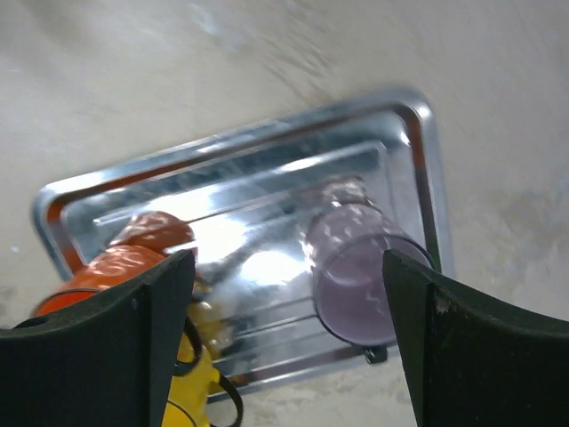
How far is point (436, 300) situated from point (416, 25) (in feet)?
0.835

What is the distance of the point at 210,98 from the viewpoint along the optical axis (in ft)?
0.917

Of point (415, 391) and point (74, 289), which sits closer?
point (415, 391)

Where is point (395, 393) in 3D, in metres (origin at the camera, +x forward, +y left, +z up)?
(0.391, -0.118, -0.198)

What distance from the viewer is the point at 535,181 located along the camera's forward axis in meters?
0.318

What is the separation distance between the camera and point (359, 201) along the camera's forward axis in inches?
12.32

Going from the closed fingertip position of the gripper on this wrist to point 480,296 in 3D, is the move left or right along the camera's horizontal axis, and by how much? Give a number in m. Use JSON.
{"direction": "right", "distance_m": 0.052}

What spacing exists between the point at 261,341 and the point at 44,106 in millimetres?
285

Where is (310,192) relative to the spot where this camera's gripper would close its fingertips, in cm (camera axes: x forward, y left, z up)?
(15.9, -1.9, 3.8)

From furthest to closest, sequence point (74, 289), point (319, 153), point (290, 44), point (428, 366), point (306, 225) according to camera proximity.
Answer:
point (306, 225) → point (319, 153) → point (290, 44) → point (74, 289) → point (428, 366)

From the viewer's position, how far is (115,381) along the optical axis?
3.22 inches

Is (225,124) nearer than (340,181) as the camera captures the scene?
Yes

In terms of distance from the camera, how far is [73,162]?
0.289 m

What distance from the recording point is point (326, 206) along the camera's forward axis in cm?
31.4

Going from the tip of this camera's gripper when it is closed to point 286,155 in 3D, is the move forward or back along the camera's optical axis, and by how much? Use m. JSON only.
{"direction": "forward", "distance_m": 0.147}

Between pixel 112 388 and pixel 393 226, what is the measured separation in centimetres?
21.2

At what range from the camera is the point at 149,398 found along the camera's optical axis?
10.1cm

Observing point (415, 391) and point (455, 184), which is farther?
point (455, 184)

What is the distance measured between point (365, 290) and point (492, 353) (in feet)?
0.608

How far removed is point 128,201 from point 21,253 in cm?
11.4

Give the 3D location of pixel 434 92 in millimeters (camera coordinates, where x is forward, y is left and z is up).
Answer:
(288, -119, 104)

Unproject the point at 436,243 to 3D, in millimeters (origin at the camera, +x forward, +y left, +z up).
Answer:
(325, -136, -24)

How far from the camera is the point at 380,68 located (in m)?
0.279

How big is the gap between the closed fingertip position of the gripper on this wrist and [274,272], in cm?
18.7

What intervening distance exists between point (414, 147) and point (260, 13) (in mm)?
163

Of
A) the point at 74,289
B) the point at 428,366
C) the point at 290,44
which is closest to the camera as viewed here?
the point at 428,366

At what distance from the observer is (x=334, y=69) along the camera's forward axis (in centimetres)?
27.8
